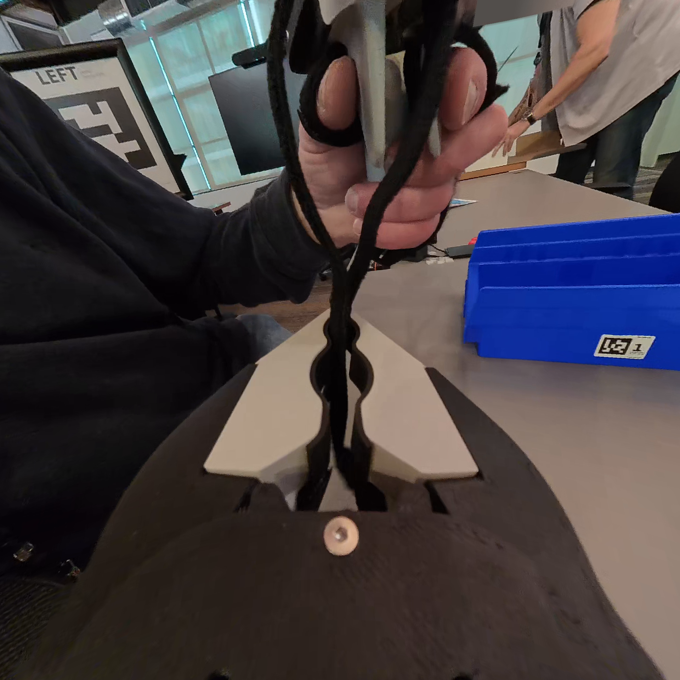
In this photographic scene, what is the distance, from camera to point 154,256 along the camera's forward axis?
33.2cm

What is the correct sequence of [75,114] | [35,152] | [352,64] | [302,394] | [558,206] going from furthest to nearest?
[558,206] > [75,114] > [35,152] > [352,64] > [302,394]

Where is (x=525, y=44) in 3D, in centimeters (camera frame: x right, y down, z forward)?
(227.2, -361.8, 349.6)

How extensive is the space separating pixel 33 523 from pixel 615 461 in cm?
43.0

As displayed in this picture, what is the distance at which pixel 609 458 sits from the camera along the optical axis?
23.5 cm

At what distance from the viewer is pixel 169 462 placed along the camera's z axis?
0.065m

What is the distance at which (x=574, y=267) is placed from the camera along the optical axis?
431 millimetres

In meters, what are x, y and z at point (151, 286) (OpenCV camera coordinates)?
(-0.224, -0.064, 0.339)

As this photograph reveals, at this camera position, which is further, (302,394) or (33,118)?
(33,118)

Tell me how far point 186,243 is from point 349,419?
0.952ft

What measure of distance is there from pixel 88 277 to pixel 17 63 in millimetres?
694

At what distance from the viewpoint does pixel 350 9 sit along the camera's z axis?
87 mm

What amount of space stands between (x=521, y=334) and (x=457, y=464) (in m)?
0.314

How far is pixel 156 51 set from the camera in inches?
155.02

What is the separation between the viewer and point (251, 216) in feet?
0.957

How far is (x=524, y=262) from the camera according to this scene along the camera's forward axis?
1.479ft

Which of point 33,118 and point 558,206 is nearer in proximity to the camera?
point 33,118

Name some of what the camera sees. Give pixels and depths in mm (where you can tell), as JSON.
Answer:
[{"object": "grey table", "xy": [551, 423], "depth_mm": 271}, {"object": "cord", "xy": [340, 287]}, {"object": "blue bin", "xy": [574, 294], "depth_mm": 274}, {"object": "person", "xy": [607, 73], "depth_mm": 1191}]
